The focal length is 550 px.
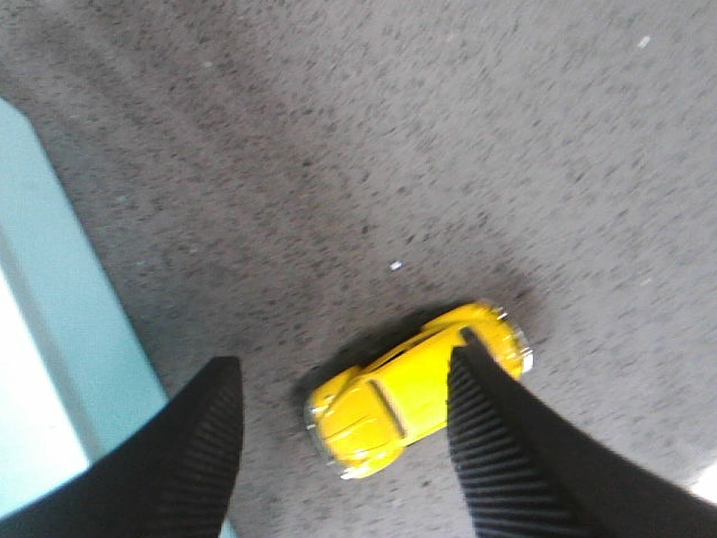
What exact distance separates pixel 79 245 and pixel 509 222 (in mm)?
238

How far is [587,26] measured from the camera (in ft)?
1.018

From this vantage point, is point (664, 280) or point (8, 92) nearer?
point (664, 280)

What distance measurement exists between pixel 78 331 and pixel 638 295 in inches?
11.06

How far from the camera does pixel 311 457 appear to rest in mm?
308

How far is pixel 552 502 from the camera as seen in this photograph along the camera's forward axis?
0.236ft

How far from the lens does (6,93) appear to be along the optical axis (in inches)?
13.86

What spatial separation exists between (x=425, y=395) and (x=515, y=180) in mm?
133

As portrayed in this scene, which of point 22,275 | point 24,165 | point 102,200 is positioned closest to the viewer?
point 22,275

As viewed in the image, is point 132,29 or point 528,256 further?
point 132,29

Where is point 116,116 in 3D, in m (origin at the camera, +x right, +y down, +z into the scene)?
(-0.150, -0.094, 0.342)

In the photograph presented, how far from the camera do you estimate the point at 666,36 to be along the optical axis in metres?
0.303

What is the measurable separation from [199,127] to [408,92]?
0.421ft

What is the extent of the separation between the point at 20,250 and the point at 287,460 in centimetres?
16.9

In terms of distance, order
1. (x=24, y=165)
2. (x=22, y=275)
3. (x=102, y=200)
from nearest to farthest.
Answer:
(x=22, y=275)
(x=24, y=165)
(x=102, y=200)

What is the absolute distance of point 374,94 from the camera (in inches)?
12.80

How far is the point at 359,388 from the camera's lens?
0.266m

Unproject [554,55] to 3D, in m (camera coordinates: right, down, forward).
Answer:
(0.112, -0.122, 0.313)

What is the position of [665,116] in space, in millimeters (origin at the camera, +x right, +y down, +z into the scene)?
(167, -83, 300)

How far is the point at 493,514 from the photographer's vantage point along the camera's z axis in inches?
3.66

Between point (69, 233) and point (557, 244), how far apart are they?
267 millimetres

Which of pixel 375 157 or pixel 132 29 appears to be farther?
pixel 132 29

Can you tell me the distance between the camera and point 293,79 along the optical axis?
33.2cm
